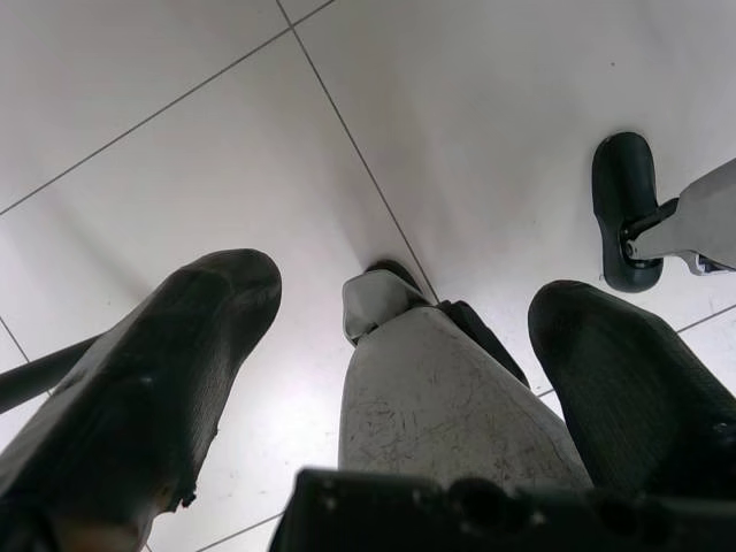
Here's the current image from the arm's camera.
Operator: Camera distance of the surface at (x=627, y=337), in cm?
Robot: 7.3 cm from the camera.
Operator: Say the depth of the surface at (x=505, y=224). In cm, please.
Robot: Roughly 56.6 cm from the viewpoint.
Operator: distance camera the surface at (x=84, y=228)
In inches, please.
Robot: The surface at (x=84, y=228) sits about 23.0 in away.
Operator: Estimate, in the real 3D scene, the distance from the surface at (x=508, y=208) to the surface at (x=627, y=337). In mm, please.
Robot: Approximately 514 mm.
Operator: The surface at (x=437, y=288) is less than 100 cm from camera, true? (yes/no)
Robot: Yes.
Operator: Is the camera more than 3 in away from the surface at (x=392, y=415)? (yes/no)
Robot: Yes.
